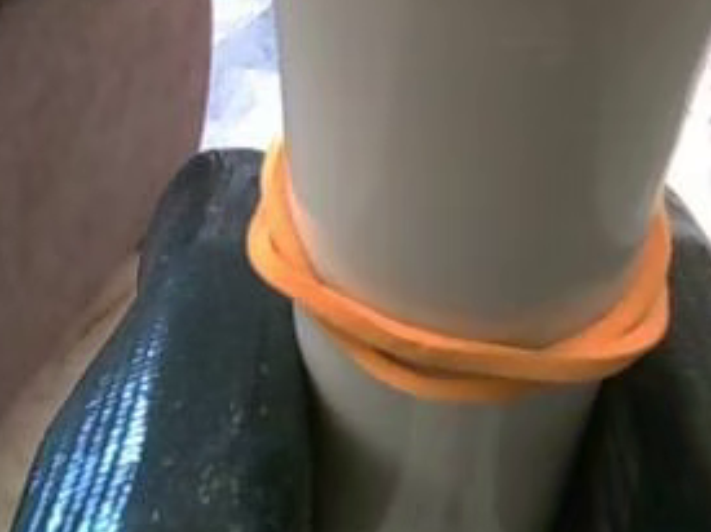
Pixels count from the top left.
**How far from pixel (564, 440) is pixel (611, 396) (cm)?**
0.4 cm

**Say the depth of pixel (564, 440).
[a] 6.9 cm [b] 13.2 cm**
[a]

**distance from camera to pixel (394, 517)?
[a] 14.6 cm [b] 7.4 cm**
[b]

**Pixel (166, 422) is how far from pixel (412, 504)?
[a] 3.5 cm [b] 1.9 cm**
[b]

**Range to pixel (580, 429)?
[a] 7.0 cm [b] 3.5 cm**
[a]

